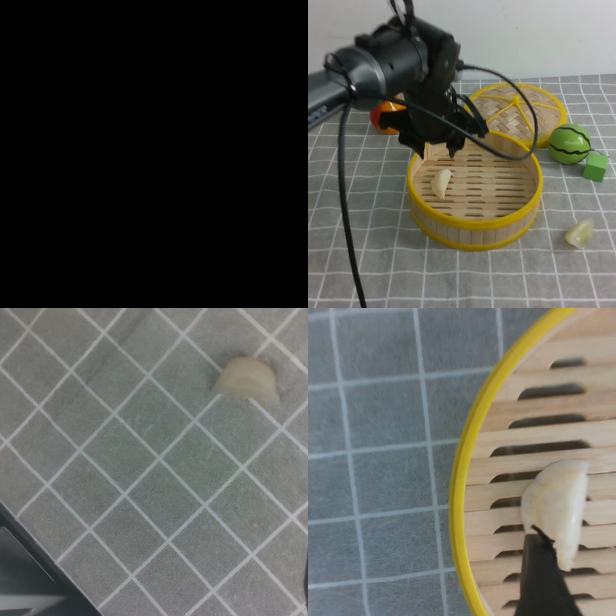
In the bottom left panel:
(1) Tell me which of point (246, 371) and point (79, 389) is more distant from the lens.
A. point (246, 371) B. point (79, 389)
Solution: B
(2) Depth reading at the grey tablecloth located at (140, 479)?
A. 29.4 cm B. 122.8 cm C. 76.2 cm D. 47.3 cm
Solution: A
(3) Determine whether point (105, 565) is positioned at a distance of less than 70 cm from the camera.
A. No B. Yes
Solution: B
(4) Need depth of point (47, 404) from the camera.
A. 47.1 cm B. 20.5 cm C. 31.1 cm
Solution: C
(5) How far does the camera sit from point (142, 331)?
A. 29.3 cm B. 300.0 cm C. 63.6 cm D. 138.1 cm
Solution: A
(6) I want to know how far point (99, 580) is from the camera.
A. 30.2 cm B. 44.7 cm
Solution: A
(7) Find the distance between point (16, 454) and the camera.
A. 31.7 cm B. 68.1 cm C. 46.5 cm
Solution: A
